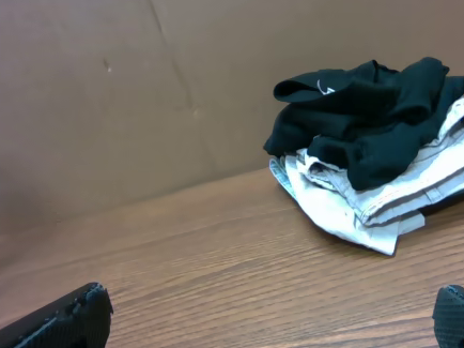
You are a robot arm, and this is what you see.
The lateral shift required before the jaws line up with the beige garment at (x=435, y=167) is 6.6 inches right.
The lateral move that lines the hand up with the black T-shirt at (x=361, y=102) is 3.8 inches right.
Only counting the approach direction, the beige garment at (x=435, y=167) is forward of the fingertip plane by 10.2 inches.
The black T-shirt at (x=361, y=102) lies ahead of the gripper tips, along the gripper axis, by 12.3 inches.
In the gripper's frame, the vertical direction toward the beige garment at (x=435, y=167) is down.
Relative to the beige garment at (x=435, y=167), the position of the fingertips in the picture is lower.
